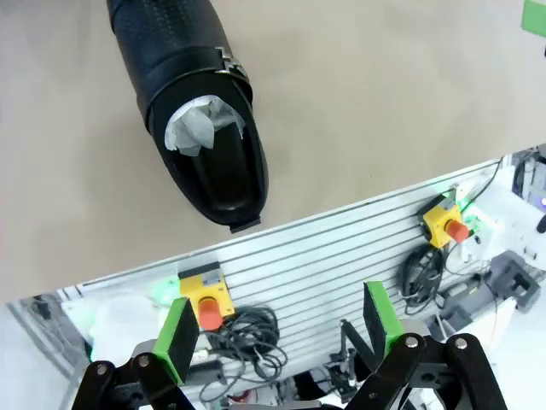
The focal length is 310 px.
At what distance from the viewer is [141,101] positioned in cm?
19.3

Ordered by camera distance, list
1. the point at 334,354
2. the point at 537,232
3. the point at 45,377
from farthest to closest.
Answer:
the point at 45,377 > the point at 334,354 > the point at 537,232

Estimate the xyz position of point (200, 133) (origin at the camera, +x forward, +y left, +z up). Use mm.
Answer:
(200, 50, 52)

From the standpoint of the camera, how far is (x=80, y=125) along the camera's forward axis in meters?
0.247

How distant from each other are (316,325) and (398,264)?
23.0cm

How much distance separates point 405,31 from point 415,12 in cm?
3.1

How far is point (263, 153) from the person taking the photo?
225 millimetres

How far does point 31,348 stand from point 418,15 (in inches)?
79.65

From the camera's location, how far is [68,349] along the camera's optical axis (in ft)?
4.447

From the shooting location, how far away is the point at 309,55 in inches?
11.06

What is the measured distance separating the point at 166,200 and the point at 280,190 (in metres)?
0.122

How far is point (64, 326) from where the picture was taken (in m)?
1.283

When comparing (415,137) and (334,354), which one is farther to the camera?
(334,354)

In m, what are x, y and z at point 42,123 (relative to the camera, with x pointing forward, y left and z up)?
(0.232, 0.226, 0.085)

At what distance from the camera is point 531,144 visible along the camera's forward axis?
1.449 feet

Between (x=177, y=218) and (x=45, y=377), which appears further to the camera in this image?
(x=45, y=377)

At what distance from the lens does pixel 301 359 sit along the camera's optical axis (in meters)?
0.696

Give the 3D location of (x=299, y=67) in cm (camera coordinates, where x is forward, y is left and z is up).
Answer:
(28.4, -2.4, 14.2)

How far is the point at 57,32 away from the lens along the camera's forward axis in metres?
0.200

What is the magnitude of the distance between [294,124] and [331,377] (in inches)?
26.16

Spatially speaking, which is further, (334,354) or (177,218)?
(334,354)

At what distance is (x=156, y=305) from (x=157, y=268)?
7.0cm

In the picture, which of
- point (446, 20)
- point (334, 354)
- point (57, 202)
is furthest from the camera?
point (334, 354)
